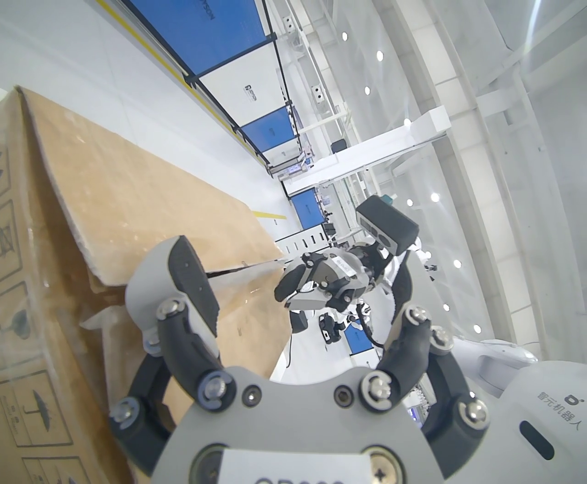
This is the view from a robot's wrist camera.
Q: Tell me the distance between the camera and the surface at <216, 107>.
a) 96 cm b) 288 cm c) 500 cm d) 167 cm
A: b
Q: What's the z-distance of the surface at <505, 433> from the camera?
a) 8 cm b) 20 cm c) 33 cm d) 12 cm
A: c
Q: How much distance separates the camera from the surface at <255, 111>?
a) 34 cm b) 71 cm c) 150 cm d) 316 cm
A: d
